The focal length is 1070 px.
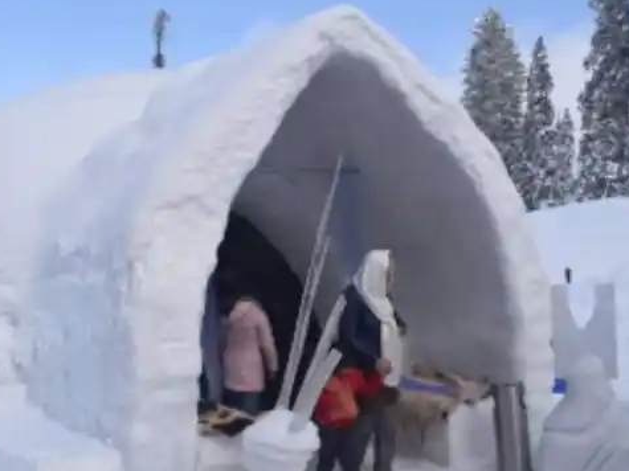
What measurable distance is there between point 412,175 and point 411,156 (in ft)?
0.57

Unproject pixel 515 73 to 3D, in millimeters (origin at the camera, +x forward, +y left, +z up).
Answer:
(36571, -6909, 5567)

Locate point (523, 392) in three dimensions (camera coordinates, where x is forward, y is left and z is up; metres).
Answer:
(6.52, -1.29, -0.97)

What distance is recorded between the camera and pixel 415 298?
770cm

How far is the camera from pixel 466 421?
6600 millimetres

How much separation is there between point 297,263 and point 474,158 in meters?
2.36

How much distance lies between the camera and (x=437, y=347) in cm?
754

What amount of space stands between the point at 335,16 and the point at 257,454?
7.88 feet

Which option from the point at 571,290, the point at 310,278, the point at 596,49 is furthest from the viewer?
the point at 596,49

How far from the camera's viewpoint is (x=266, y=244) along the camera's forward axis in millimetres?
8632

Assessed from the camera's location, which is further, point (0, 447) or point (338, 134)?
point (338, 134)

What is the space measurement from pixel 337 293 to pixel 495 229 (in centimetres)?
193

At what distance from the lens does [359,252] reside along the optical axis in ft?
24.8

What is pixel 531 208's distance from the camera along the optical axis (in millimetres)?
35777

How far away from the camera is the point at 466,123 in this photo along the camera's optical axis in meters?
6.51

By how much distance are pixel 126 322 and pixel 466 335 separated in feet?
9.39

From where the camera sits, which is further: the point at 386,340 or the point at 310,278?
the point at 310,278

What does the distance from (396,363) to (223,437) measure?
100 cm

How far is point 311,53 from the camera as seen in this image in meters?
5.70

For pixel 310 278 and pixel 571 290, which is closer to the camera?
pixel 310 278

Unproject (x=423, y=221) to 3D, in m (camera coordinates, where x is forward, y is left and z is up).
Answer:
(7.21, -0.73, 0.09)

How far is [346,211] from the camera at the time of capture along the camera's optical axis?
7469mm

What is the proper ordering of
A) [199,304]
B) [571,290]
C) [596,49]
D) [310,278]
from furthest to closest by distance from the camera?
[596,49]
[571,290]
[310,278]
[199,304]
